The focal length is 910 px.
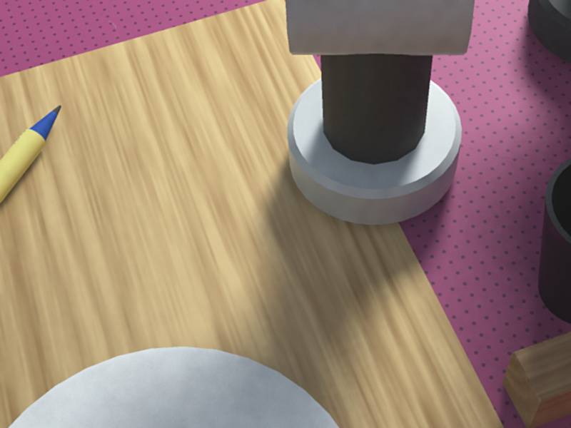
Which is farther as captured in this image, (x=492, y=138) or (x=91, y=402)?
(x=492, y=138)

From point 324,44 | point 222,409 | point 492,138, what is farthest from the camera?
point 492,138

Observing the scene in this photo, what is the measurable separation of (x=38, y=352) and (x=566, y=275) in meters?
0.291

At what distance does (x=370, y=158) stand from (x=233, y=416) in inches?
6.53

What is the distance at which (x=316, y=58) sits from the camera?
0.632 meters

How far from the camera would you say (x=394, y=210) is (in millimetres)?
535

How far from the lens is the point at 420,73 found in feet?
1.584

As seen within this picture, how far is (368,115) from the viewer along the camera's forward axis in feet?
1.633

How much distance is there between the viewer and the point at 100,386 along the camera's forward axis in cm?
48.8

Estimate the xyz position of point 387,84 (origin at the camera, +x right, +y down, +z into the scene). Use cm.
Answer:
(5.4, -6.8, 47.7)

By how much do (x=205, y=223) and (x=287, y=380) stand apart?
0.123 meters

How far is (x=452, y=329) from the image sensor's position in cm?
50.9

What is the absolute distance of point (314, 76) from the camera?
2.039 ft

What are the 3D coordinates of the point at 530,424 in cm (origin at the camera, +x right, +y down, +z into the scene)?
(12.5, 10.8, 46.7)

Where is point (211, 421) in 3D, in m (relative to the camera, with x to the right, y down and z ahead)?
(-0.039, 0.109, 0.479)

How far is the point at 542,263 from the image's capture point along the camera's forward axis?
1.614 ft

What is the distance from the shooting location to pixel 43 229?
1.849ft

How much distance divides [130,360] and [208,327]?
1.95 inches

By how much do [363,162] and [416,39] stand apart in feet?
0.369

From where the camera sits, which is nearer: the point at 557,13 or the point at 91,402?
the point at 91,402

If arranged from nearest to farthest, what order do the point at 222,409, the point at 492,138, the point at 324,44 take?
1. the point at 324,44
2. the point at 222,409
3. the point at 492,138

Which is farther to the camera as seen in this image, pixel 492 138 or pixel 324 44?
pixel 492 138

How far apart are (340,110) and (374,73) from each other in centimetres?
4.2
